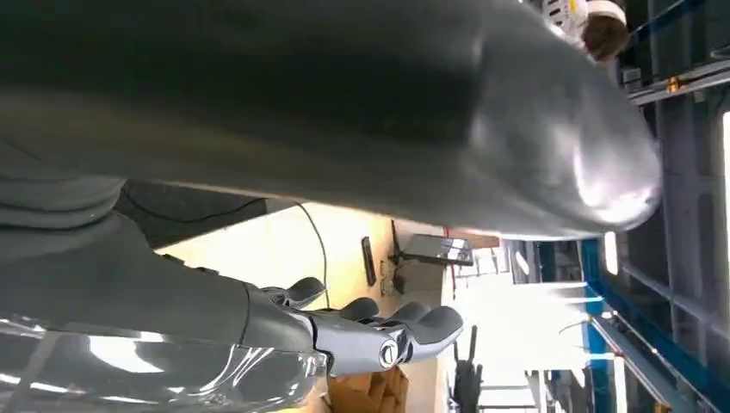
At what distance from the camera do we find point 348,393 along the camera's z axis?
854mm
